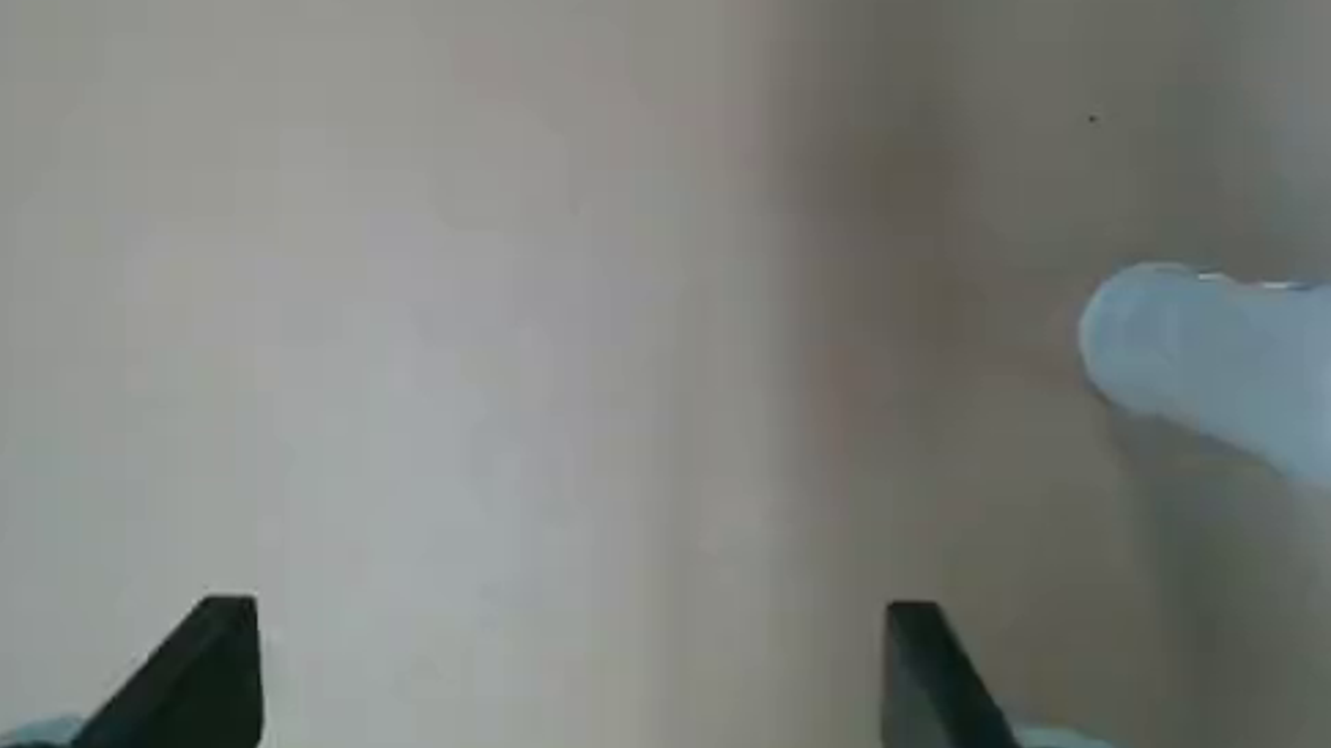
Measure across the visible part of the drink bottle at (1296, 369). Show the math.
Real size: about 8.1 cm
Endpoints: (1286, 475), (1305, 285)
Size in the image = sqrt((1305 - 1286)^2 + (475 - 285)^2) = 191 px
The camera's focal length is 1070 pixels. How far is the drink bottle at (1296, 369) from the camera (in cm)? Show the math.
Distance from the camera = focal length * real size / size in the image = 1070 * 8.1 / 191 = 45.4 cm
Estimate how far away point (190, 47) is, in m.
0.61
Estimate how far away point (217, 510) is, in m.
0.62
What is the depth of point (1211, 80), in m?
0.61
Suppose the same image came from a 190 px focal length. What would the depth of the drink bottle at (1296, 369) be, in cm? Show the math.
Distance from the camera = focal length * real size / size in the image = 190 * 8.1 / 191 = 8.1 cm
